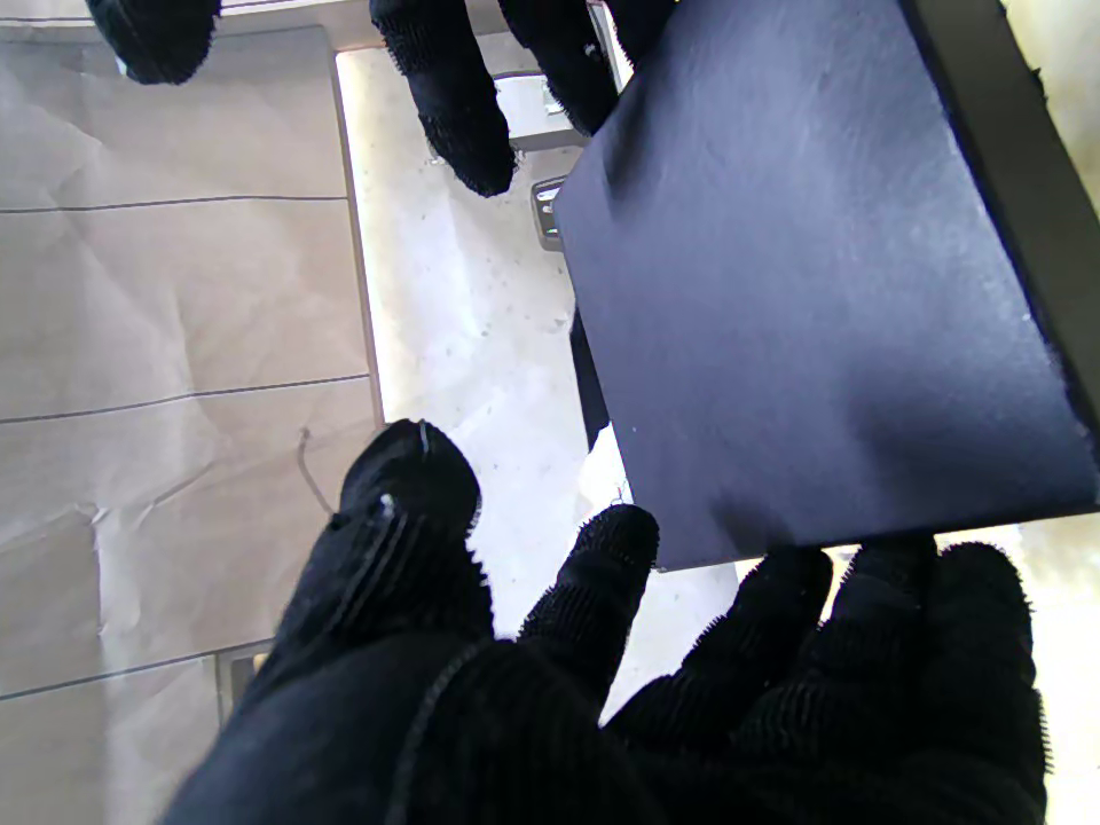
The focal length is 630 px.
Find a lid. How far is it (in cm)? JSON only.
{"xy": [826, 297], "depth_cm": 13.3}
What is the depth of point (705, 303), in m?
0.17
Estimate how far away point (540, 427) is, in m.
0.66
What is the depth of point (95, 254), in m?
0.61
